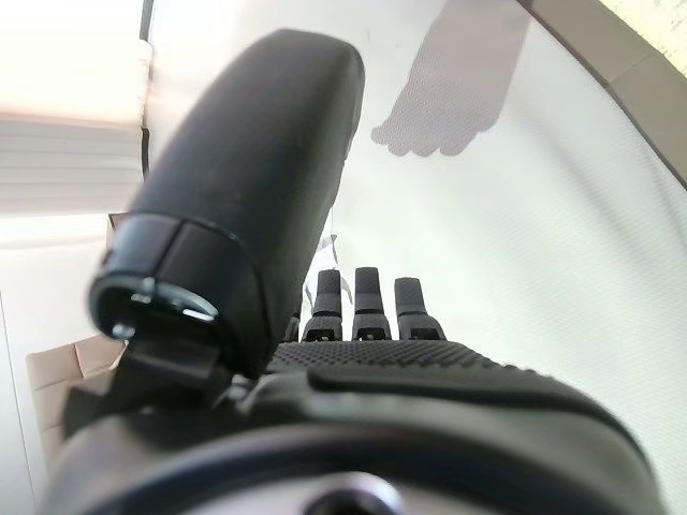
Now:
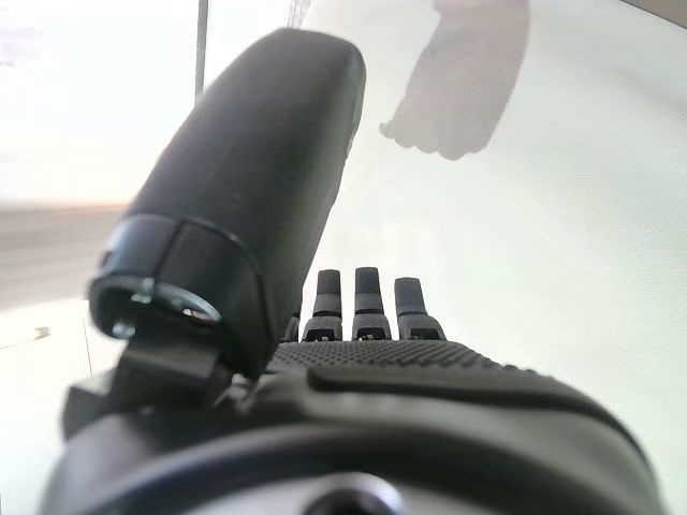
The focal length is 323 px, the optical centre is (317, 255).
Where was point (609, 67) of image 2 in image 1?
[505, 88]
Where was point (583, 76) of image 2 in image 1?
[483, 93]
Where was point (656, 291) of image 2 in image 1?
[486, 284]
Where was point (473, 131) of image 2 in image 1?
[389, 123]
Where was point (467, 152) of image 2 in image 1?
[380, 142]
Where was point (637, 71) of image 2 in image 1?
[525, 97]
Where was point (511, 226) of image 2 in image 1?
[400, 216]
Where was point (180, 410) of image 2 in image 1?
on the gripper
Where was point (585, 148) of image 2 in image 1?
[467, 159]
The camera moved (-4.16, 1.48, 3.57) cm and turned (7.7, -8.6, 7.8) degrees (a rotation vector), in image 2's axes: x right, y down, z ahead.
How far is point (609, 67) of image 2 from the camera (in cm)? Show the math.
Same point in image 1: (505, 88)
Lens distortion: small
With the camera's turn undone = (505, 88) rotated by (-7.7, 8.6, -7.8) degrees = (537, 99)
Disparity in x = 537 - 609 = -72 px
Pixels from centre = 537 - 317 = 220 px
Depth = (focal length * move right - pixels from centre * move ahead) / disparity = (323 * (-4.16) - 220 * 3.57) / (-72) = (-1343.68 - 785.4) / (-72) = -2129.08 / (-72) = 29.6 cm
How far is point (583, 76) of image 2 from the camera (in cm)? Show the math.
Same point in image 1: (483, 93)
Lens distortion: small
With the camera's turn undone = (483, 93) rotated by (-7.7, 8.6, -7.8) degrees = (514, 109)
Disparity in x = 514 - 583 = -69 px
Pixels from centre = 514 - 317 = 197 px
Depth = (focal length * move right - pixels from centre * move ahead) / disparity = (323 * (-4.16) - 197 * 3.57) / (-69) = (-1343.68 - 703.29) / (-69) = -2046.97 / (-69) = 29.7 cm
